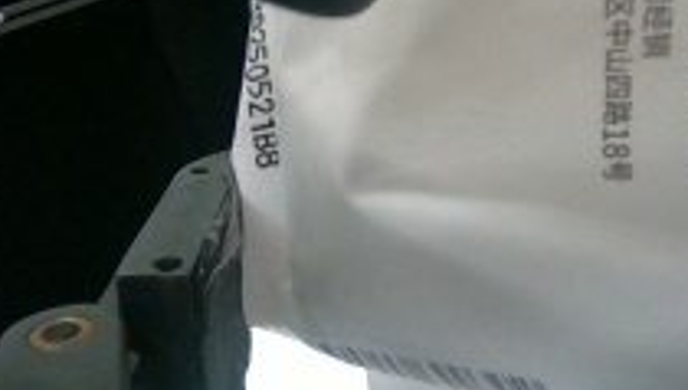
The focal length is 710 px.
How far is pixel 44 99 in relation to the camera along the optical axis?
0.990 meters

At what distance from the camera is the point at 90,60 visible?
3.411 feet

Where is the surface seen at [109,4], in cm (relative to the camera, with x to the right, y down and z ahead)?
(-35.3, -28.7, 106.7)

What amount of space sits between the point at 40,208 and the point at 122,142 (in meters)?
0.153

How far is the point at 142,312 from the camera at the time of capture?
3.29 inches

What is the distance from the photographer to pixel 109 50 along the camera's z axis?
1.060 meters

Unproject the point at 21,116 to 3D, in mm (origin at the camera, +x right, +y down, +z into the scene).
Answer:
(-438, -107, 969)

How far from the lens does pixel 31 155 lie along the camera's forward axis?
0.973 metres

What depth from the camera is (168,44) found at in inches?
44.32

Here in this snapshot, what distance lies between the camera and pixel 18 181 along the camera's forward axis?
96.1 cm

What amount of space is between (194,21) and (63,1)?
8.41 inches

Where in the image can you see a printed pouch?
(676, 149)

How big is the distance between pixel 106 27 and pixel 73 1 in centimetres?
5.9

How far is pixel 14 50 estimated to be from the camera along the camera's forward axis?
0.971 metres

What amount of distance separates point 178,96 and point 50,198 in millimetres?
257
